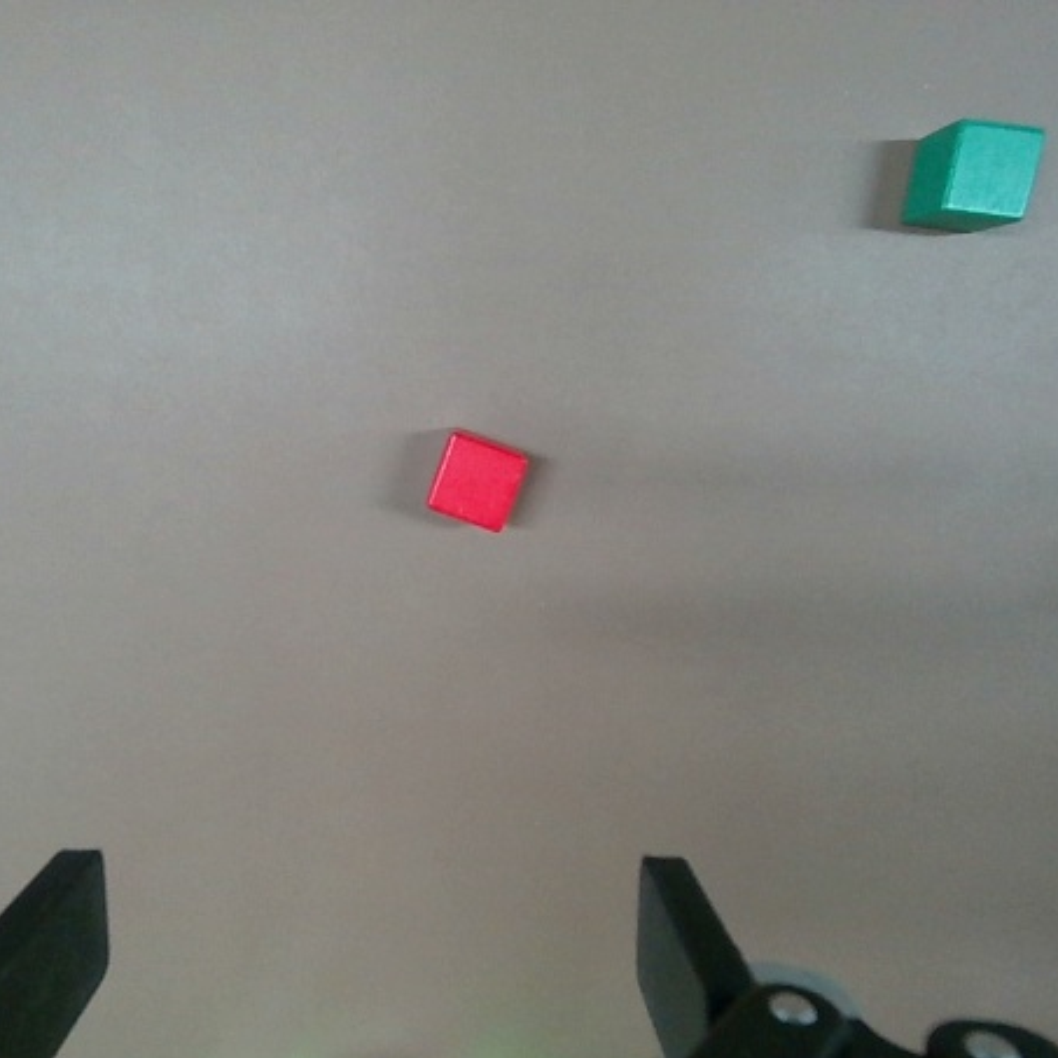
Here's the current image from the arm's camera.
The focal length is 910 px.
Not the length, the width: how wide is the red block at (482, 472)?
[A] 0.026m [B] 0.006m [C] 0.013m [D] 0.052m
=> [D]
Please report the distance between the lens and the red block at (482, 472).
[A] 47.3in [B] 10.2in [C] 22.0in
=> [C]
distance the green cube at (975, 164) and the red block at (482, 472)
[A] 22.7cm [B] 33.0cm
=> [B]
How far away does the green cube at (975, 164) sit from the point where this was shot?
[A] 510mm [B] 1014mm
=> [A]
